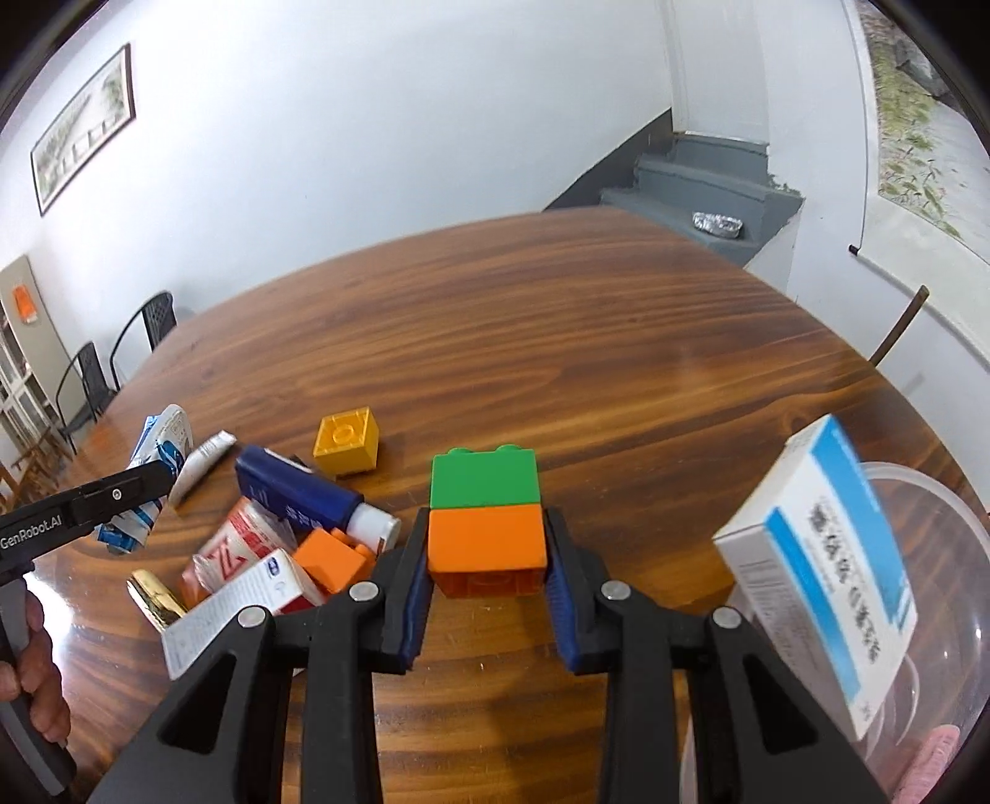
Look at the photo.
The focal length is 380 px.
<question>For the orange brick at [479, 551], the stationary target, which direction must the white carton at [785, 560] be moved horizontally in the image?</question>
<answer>left</answer>
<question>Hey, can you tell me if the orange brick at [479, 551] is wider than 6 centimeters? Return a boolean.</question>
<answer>False</answer>
